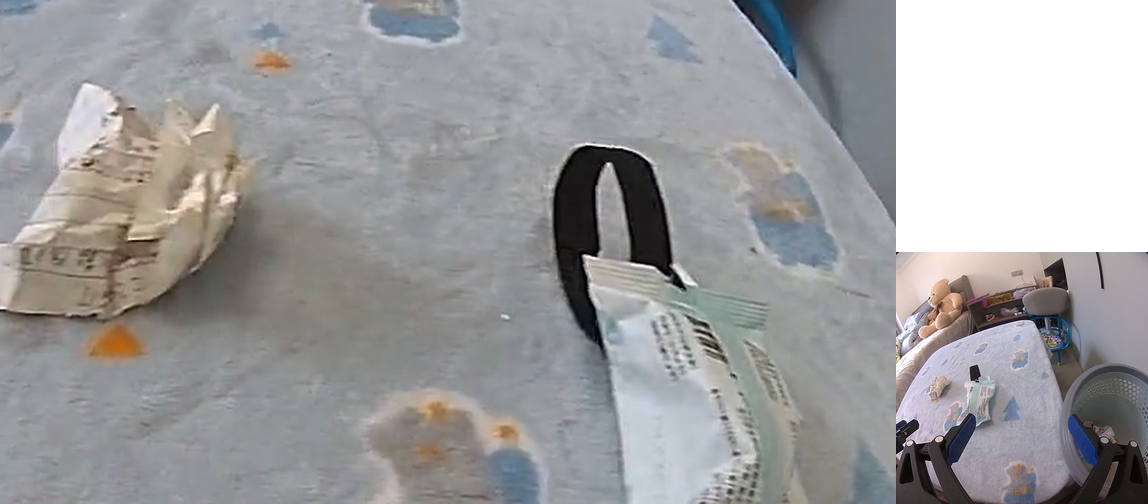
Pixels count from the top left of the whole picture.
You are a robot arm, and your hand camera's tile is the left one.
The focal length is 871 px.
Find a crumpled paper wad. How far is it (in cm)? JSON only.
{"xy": [123, 223], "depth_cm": 24.4}
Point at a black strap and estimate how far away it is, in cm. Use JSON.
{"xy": [603, 223], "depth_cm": 29.0}
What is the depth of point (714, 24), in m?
0.458
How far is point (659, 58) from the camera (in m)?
0.412
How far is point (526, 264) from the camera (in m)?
0.292
